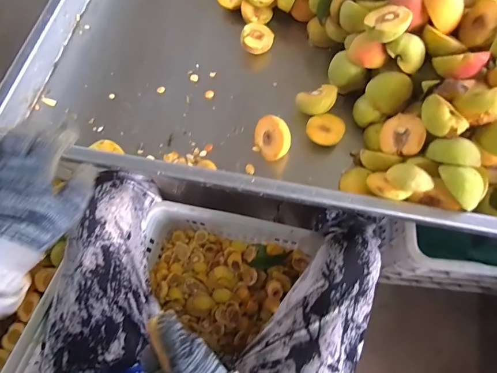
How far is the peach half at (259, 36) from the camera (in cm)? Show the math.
Opposite edges: (240, 38), (274, 38)
Real size ≈ 6.0 cm
Size in pixels = 274 − 240 = 34 px
Focal length ≈ 330 px
Depth = focal length × real size / size in pixels = 330 × 6.0 / 34 = 58.2 cm
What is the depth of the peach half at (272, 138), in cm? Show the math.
Opposite edges: (272, 114), (272, 161)
Real size ≈ 7.2 cm
Size in pixels = 161 − 114 = 47 px
Depth = focal length × real size / size in pixels = 330 × 7.2 / 47 = 50.6 cm
